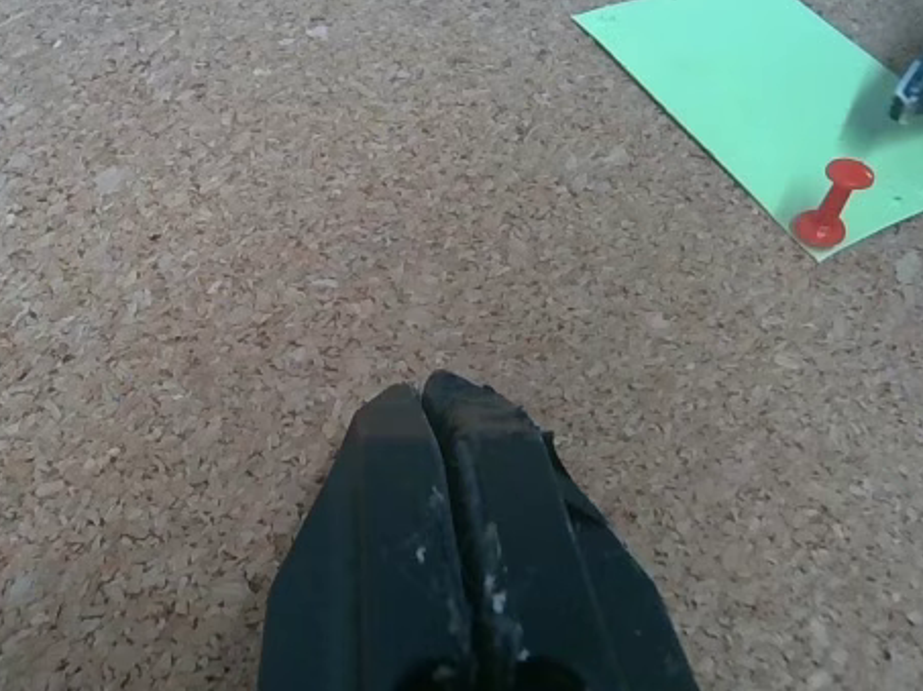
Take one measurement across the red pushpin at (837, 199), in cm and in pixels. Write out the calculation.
True size ≈ 1.4 cm
Opposite edges: (809, 244), (861, 161)
Size in pixels = √((861 - 809)² + (244 - 161)²) = 98 px
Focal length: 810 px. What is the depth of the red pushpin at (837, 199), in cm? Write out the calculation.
Distance = focal length · true size / size in pixels = 810 · 1.4 / 98 = 11.6 cm
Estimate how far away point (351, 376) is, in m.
0.109
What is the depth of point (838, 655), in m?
0.091
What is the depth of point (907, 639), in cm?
9.3
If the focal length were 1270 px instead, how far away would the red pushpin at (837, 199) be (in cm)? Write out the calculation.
Distance = focal length · true size / size in pixels = 1270 · 1.4 / 98 = 18.1 cm
